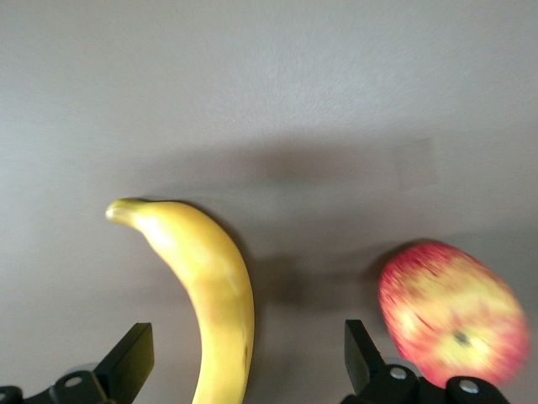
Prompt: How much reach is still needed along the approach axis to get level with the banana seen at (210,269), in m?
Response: 0.030m

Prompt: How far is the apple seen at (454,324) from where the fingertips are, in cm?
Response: 9.9cm

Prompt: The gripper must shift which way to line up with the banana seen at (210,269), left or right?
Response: left

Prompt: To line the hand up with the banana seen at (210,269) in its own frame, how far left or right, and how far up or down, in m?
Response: left: 0.026m; up: 0.022m

